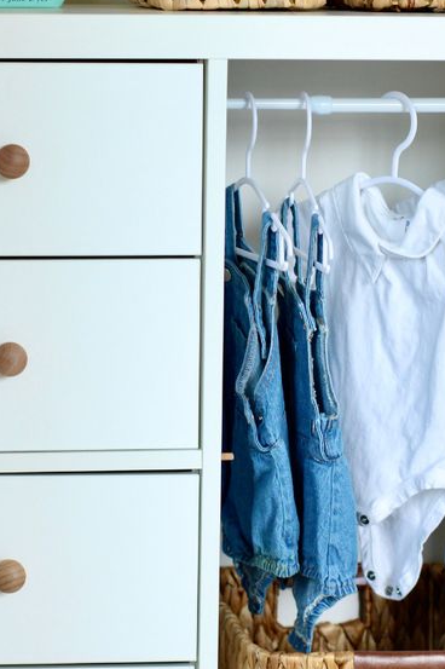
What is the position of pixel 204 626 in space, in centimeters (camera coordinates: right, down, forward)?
(-2, 36, 199)

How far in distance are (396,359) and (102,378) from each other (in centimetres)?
42

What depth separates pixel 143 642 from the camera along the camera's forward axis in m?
1.98

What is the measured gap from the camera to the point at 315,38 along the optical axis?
77.0 inches

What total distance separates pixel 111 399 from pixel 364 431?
380 millimetres

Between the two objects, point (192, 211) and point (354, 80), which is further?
point (354, 80)

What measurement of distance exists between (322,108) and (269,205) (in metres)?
0.30

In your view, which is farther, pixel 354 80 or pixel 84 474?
pixel 354 80

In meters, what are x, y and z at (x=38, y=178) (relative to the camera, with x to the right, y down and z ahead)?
(-0.22, -0.18, 1.91)

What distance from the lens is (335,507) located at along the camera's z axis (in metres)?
2.04

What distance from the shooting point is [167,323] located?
195 centimetres

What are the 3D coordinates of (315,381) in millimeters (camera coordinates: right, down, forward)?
(117, 60, 2049)

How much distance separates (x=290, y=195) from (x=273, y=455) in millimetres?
336

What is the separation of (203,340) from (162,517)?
22 cm

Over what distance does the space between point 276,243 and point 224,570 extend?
566 millimetres

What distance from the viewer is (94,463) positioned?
1951mm

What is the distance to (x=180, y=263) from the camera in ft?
6.39

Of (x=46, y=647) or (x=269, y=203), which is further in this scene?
(x=269, y=203)

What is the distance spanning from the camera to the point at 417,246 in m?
2.12

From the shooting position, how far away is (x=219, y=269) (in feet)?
6.41

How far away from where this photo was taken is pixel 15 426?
76.1 inches
